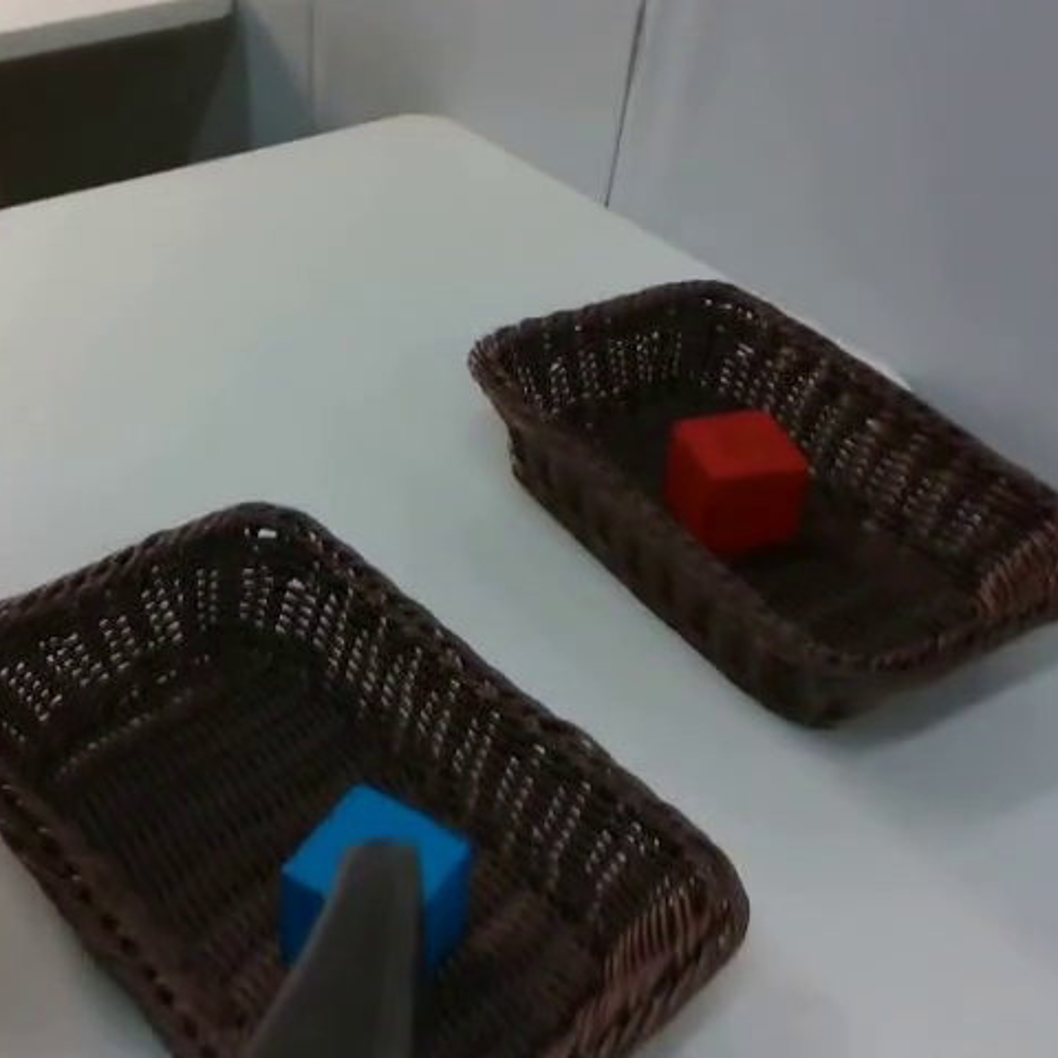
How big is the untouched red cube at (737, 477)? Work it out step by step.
Physical size ≈ 7.0 cm
Endpoints: (737, 413), (737, 554)
Size in pixels = 554 - 413 = 141 px
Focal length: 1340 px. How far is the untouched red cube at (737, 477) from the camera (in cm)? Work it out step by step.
Depth = focal length * physical size / size in pixels = 1340 * 7.0 / 141 = 66.5 cm
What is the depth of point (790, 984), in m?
0.51
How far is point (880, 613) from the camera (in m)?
0.65
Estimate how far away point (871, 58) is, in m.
0.79
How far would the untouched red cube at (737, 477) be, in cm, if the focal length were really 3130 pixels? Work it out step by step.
Depth = focal length * physical size / size in pixels = 3130 * 7.0 / 141 = 155.4 cm
